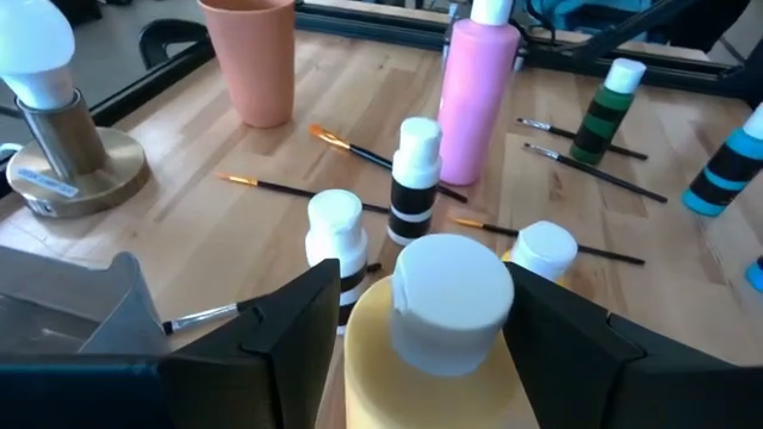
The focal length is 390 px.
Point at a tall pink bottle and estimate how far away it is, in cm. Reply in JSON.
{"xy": [485, 37], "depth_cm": 27.1}
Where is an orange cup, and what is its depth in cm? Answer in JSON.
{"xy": [250, 24], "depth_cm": 33.0}
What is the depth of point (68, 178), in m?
0.311
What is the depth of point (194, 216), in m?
0.321
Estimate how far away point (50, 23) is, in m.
0.251
